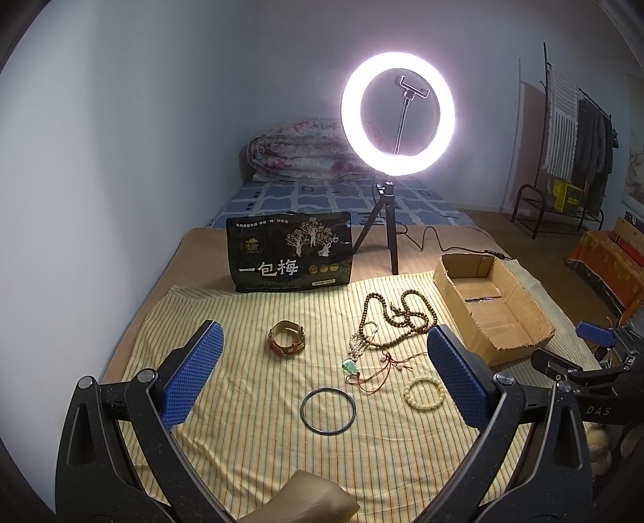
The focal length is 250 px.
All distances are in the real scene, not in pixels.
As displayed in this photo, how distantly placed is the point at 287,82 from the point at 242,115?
0.496 meters

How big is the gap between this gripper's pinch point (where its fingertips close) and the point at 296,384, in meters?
0.229

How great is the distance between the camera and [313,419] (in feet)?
0.861

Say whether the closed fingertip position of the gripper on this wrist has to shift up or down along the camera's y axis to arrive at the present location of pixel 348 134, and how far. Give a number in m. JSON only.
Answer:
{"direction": "up", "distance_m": 0.246}

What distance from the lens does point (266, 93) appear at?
1.367 metres

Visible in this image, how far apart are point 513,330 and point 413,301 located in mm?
218

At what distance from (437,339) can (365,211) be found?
823mm

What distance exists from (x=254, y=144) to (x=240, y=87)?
1.143 ft

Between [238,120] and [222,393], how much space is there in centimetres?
118.6

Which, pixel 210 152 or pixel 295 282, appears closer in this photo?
pixel 295 282

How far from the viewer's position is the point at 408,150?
0.454 m

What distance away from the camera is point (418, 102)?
4.760 ft

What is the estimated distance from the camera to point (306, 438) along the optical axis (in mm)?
238

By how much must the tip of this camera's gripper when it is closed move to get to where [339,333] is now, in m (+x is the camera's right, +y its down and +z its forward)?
(0.028, 0.094, 0.259)

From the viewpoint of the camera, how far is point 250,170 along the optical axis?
1335mm

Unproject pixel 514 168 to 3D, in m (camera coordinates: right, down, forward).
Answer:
(1.742, -0.776, 1.647)

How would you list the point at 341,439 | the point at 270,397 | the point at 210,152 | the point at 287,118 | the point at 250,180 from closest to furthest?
the point at 341,439 → the point at 270,397 → the point at 210,152 → the point at 250,180 → the point at 287,118

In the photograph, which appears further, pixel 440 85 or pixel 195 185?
pixel 195 185

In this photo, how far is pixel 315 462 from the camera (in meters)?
0.211

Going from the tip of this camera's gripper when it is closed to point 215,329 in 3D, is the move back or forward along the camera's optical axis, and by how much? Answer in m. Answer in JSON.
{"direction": "back", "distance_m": 0.032}

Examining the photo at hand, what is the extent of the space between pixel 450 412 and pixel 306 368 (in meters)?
0.215

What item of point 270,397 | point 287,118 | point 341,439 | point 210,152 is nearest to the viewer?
point 341,439

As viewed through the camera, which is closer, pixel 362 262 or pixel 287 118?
pixel 362 262

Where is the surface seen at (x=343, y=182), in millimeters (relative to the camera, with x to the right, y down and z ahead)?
(106, -356, 1205)

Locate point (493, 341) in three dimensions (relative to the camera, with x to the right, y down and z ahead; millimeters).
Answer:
(298, 152, 338)

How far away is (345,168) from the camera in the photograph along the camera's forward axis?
1226 millimetres

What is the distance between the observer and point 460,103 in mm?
1423
